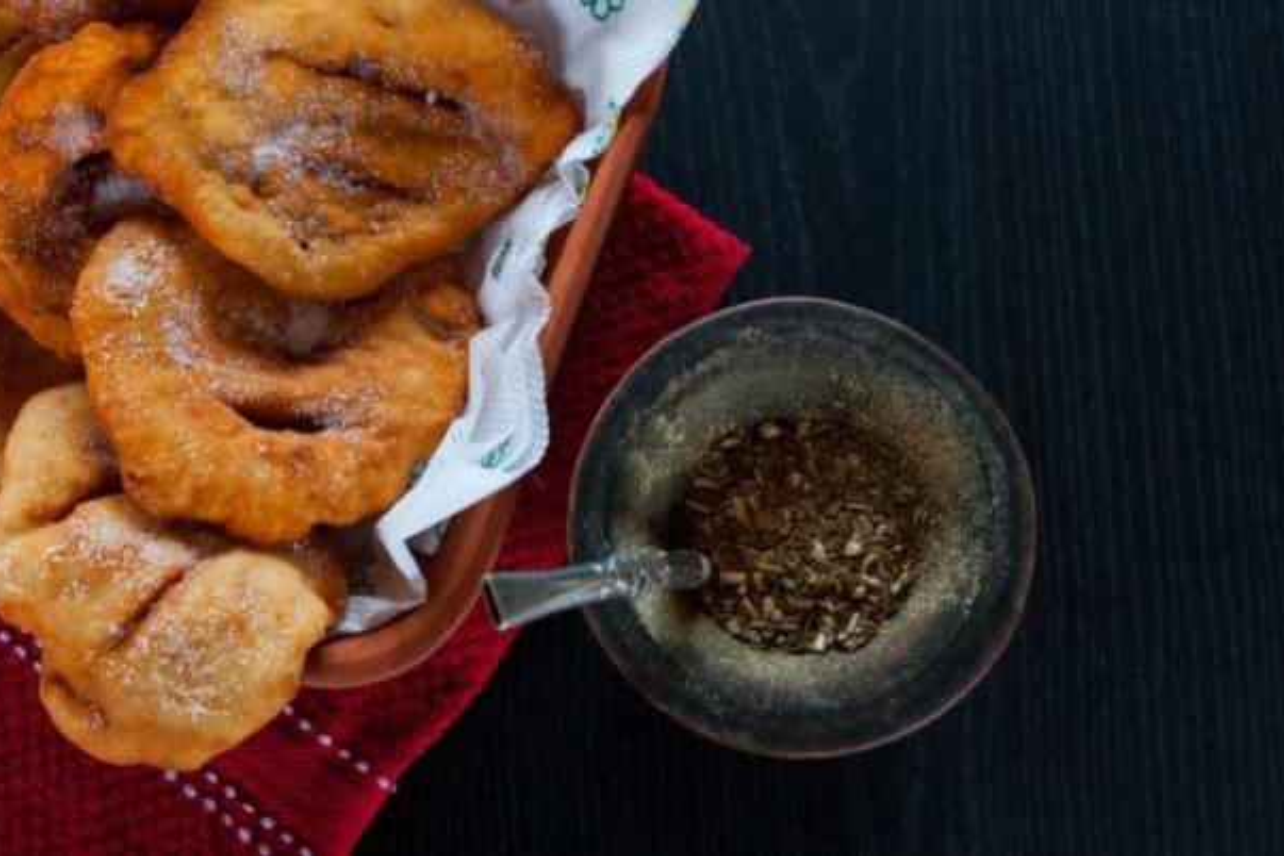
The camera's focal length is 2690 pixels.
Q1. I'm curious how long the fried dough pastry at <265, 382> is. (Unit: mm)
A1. It's 83 mm long.

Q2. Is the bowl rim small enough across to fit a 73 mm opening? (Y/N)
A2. N

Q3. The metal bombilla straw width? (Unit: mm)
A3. 9 mm wide.

